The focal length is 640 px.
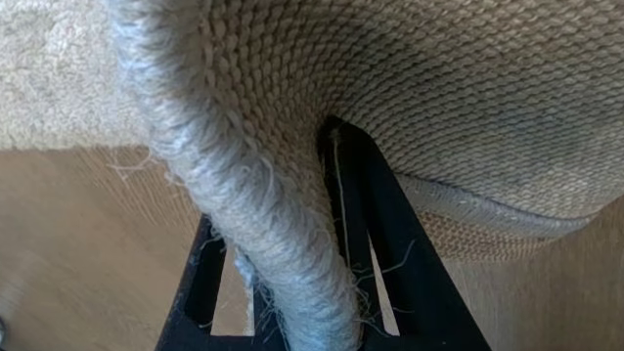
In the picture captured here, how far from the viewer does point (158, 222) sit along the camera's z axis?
0.527 m

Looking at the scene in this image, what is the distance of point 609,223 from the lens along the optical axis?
1.286ft

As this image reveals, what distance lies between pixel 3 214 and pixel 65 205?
103mm

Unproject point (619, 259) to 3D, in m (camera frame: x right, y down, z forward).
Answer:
(0.192, 0.053, 0.422)

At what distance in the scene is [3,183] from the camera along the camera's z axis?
0.538 meters

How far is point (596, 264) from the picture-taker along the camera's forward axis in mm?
432

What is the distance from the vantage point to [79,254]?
640 mm

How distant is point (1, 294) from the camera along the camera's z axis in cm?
86.6

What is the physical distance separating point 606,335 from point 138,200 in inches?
15.04

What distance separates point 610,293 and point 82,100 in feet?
1.237

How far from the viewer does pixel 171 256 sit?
0.584 meters

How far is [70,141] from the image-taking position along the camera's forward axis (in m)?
0.424

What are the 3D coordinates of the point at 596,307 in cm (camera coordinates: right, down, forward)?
(20.3, 9.6, 48.3)

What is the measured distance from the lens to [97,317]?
0.834 metres

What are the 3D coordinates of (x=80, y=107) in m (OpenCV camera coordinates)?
(-0.144, -0.043, 0.384)
